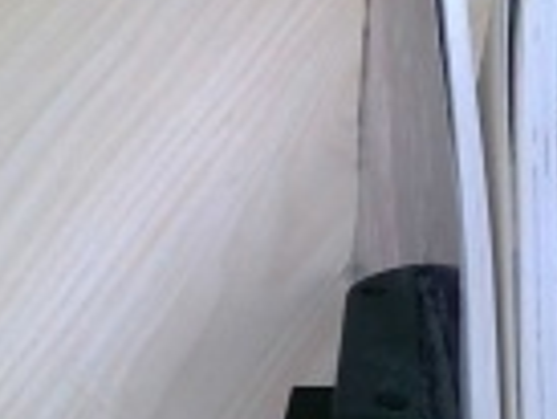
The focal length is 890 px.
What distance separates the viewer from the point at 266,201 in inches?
14.38

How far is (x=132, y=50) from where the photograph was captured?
0.40 metres

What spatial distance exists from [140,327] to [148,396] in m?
0.03

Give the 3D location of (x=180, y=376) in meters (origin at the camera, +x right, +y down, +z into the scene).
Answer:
(-0.036, 0.063, 0.336)

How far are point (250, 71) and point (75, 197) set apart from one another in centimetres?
9.1

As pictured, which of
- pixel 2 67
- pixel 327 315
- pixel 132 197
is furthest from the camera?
pixel 2 67

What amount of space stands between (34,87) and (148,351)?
0.427 ft

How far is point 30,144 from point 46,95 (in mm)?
24

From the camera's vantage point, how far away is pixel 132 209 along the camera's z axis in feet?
1.21

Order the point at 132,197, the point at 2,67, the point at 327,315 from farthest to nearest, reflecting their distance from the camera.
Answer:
the point at 2,67, the point at 132,197, the point at 327,315

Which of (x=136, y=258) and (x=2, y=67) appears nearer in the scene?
(x=136, y=258)

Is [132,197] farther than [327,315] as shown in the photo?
Yes

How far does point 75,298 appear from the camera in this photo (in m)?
0.35

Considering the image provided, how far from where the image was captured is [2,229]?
1.213 feet

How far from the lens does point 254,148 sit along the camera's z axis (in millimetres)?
376

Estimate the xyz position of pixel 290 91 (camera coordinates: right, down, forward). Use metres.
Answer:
(0.006, -0.049, 0.386)

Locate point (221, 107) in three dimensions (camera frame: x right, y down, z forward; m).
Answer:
(-0.023, -0.042, 0.386)

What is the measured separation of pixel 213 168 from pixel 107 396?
0.10 meters

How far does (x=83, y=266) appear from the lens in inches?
14.16

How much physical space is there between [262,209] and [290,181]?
0.02 m

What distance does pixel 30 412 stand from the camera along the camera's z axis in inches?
13.21

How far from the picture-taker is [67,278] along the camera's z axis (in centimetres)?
35.8

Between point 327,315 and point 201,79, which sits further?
point 201,79
